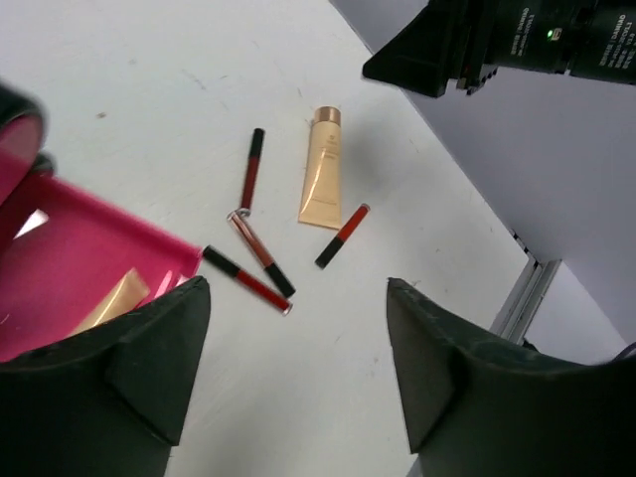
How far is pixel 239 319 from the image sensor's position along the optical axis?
1.235ft

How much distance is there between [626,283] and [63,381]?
76.0 centimetres

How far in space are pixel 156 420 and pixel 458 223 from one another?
1.757ft

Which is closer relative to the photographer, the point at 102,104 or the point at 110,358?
the point at 110,358

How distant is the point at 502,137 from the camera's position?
589mm

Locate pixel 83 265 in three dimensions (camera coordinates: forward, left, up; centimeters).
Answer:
(26.6, 15.6, -1.6)

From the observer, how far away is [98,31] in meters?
0.393

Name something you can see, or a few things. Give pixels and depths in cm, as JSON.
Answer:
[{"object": "gold stick", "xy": [109, 298], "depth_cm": 26.3}]

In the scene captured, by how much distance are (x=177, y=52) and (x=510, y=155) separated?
49.1cm

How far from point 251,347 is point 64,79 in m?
0.309

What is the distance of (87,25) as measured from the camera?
0.390 meters

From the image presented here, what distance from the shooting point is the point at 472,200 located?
595mm

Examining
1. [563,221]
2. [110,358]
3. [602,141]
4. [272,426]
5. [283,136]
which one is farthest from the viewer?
[563,221]

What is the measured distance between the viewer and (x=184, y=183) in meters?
0.390

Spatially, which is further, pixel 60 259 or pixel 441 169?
pixel 441 169

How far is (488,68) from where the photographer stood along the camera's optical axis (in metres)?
0.304

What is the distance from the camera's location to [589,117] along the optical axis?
506 millimetres

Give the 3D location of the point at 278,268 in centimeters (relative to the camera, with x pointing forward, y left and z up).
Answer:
(40.0, 3.3, -2.7)
